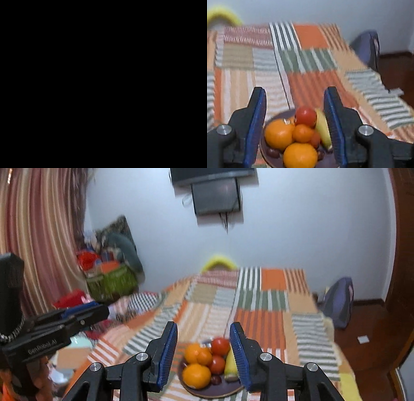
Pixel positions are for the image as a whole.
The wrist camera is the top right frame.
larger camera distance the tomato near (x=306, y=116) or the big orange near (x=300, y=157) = tomato
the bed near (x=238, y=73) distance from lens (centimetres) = 55.5
